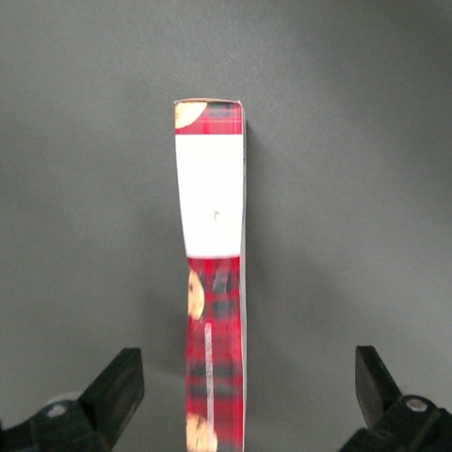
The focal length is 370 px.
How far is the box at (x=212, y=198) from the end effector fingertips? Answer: Approximately 9.5 cm.
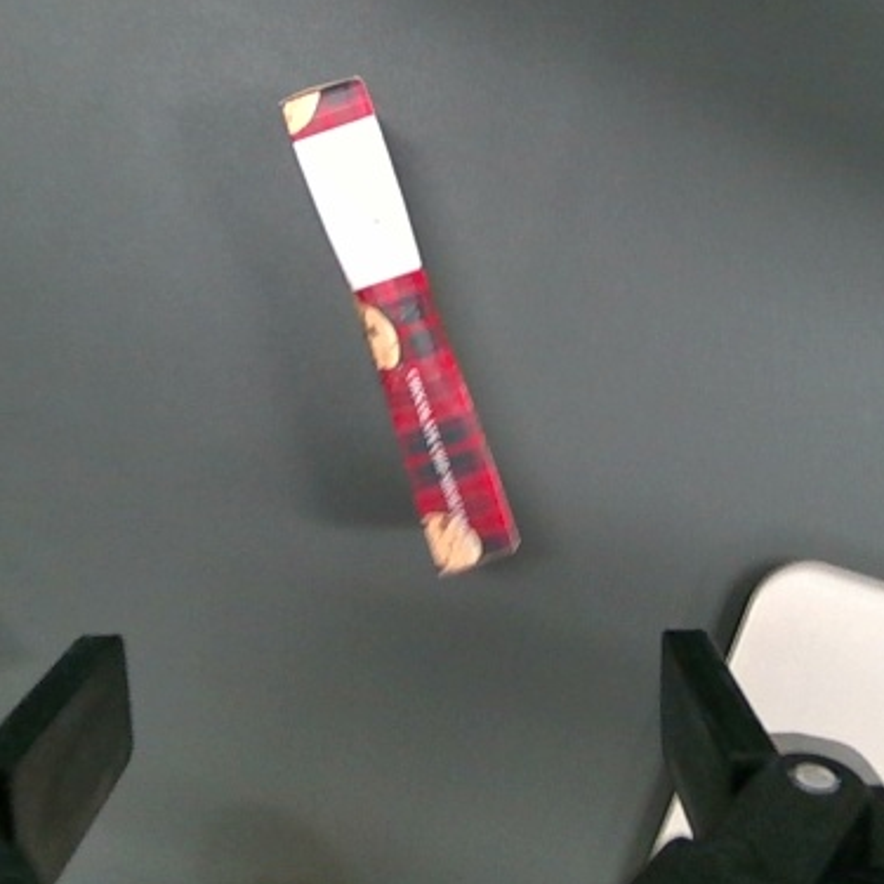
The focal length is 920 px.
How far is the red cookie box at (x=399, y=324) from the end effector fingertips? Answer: Approximately 26.9 cm.
